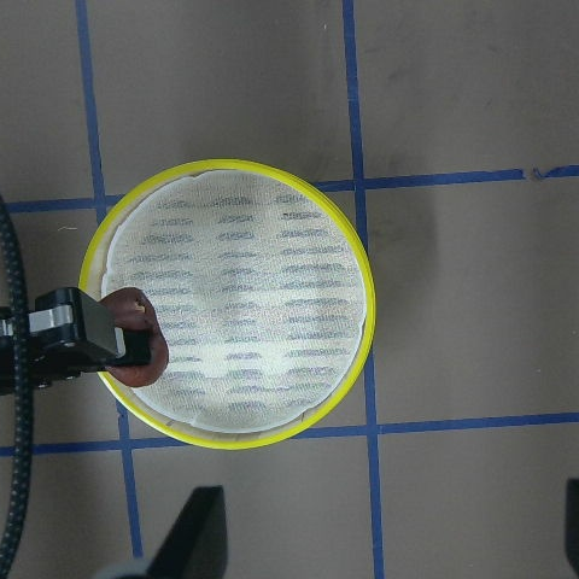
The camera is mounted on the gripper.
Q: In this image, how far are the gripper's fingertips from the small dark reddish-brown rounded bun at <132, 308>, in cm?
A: approx. 25.4 centimetres
